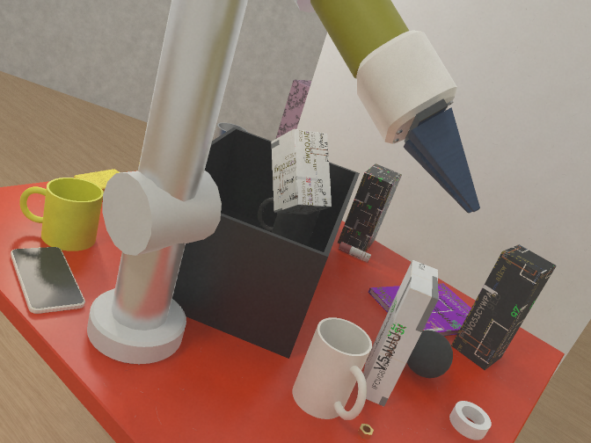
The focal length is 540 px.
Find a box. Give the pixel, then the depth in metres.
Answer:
(400, 330), 0.675 metres

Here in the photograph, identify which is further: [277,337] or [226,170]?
[226,170]

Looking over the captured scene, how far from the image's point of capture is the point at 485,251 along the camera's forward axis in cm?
129.7

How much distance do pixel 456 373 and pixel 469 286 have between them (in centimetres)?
53.1

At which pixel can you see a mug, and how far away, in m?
(333, 370), 0.635 m

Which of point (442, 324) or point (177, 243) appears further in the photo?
point (442, 324)

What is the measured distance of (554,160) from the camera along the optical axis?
117.4 cm

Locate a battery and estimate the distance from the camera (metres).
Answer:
[354,252], 1.081 metres

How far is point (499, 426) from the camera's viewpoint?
759 millimetres

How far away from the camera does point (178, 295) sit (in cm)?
75.1

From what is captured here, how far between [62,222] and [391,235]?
34.85 inches

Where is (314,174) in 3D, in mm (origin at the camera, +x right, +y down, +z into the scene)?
(31, -78, 887)

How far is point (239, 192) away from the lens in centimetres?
108.5

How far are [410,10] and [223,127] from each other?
53.3 cm

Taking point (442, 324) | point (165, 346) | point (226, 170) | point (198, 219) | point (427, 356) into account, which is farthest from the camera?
point (226, 170)

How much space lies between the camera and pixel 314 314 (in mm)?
866

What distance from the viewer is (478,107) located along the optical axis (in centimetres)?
124.9

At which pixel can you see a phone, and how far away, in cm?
(47, 279), 72.6 cm

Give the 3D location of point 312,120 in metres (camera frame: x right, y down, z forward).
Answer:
(0.048, -0.285, 1.525)

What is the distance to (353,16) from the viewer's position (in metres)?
0.385

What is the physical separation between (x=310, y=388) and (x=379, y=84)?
0.417 metres
